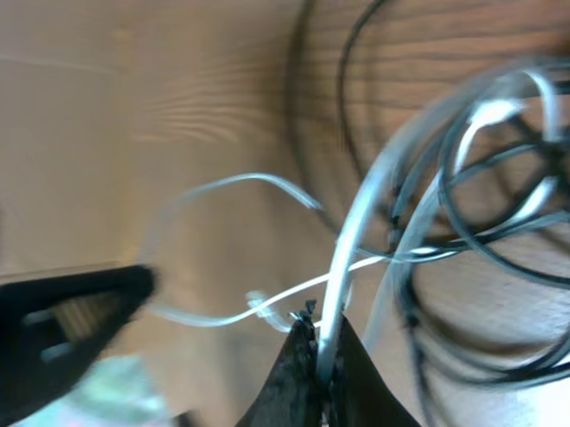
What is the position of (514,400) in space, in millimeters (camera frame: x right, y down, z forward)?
(103, 84, 166)

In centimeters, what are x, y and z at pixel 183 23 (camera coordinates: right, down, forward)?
(-12.2, -23.1, 47.2)

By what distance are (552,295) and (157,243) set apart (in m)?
0.56

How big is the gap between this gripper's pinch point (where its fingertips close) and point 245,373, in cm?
32.3

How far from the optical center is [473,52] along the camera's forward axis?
0.17 meters

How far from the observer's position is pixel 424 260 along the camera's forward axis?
20.1 centimetres

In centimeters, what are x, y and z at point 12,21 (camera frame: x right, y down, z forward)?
(-45.6, -32.2, 67.1)

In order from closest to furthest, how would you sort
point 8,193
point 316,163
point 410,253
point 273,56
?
1. point 410,253
2. point 316,163
3. point 273,56
4. point 8,193

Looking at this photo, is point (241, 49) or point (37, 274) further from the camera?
point (37, 274)

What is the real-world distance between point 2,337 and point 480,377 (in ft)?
0.75

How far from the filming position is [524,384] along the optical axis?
16.2cm

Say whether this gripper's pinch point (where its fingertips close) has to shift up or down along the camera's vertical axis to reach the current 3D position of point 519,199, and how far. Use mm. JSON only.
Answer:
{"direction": "up", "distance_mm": 40}

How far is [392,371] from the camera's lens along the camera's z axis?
0.23 m

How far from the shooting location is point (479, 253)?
17.6 centimetres

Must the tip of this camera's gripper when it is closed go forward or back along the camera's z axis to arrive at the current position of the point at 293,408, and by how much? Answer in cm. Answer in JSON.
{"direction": "back", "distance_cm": 3.5}

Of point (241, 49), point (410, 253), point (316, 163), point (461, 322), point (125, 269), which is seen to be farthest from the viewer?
point (241, 49)

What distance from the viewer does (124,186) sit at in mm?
789

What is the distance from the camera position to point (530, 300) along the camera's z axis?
15.8 centimetres

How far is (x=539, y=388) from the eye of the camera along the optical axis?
156 millimetres

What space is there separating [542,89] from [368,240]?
4.78 inches

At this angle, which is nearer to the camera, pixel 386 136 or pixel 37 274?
pixel 386 136

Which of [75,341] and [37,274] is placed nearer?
[75,341]

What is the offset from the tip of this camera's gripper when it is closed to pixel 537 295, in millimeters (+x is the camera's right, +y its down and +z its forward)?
(101, 0, 60)

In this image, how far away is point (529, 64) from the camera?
0.502 ft

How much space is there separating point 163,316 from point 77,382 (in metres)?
0.42
